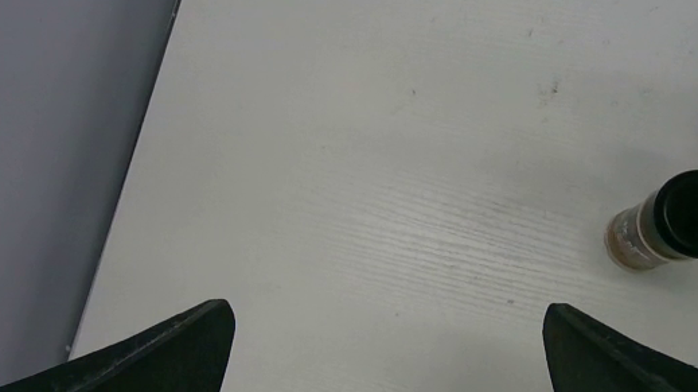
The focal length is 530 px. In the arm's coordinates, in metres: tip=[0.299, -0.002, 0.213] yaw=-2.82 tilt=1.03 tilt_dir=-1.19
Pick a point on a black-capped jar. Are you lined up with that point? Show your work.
Black-capped jar: pixel (695, 217)
Spot straight below the gripper: (430, 322)
Gap right in the image ≈ 0.126 m
Gap up in the image ≈ 0.045 m
Image right, in the arm's axes = (cos(yaw), sin(yaw)) = (cos(-2.82), sin(-2.82)) = (-0.949, -0.316)
Image up, in the arm's axes = (-sin(yaw), cos(yaw)) = (0.316, -0.949)
Move = gap right × image right + gap up × image up = 0.126 × (-0.949, -0.316) + 0.045 × (0.316, -0.949) = (-0.105, -0.083) m
Target = tip + move = (0.299, -0.002) + (-0.105, -0.083) = (0.194, -0.085) m
Distance to move = √((-0.105)² + (-0.083)²) = 0.134 m
Lined up (within 0.02 m)? 0.134 ≥ 0.02, so no
